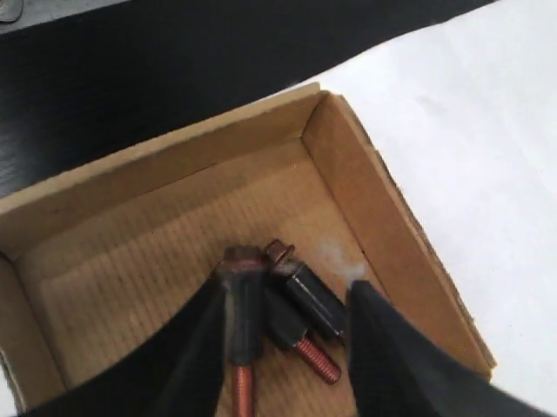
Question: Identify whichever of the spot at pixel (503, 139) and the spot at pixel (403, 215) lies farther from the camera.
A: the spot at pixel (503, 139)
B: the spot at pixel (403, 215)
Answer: A

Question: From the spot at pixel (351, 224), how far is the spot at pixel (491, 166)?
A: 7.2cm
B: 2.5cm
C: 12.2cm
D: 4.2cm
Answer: C

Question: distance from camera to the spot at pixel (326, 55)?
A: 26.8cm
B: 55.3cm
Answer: A

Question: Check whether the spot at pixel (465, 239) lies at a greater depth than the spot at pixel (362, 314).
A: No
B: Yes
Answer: B

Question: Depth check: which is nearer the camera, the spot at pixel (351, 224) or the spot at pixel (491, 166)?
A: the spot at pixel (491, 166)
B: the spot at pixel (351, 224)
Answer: B

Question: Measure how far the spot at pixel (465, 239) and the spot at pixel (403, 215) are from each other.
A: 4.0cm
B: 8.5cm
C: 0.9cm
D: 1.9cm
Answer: B

